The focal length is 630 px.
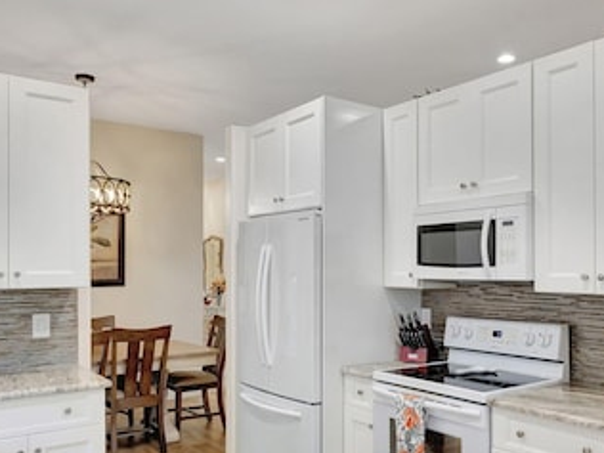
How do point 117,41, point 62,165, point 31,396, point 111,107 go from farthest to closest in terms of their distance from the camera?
1. point 111,107
2. point 117,41
3. point 62,165
4. point 31,396

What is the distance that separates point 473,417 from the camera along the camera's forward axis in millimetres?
2580

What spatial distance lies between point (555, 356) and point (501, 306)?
18.5 inches

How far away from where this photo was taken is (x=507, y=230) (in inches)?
111

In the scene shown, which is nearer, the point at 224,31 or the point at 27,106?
the point at 27,106

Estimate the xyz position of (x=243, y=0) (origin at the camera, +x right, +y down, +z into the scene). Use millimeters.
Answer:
(-290, -1161, 3298)

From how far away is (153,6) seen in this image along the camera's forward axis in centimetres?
338

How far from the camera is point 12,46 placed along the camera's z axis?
4018 millimetres

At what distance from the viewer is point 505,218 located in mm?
2843

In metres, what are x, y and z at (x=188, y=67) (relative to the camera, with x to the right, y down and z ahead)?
(-0.77, -1.09, 4.42)

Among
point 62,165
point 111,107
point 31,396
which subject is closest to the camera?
point 31,396

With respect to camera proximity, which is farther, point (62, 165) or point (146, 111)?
point (146, 111)

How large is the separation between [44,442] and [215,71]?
2.69 metres

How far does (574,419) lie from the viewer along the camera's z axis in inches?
86.5

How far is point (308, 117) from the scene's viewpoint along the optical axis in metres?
3.57

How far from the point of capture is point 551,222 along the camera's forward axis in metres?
2.65

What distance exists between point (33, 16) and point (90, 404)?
6.85 ft

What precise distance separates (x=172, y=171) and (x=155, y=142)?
1.05 ft

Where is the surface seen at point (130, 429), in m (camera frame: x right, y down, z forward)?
(-1.34, 1.61, 5.13)

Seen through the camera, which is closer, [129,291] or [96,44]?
[96,44]

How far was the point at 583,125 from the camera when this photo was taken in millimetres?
2508

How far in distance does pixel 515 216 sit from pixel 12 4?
8.99 feet

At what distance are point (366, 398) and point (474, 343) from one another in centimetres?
64
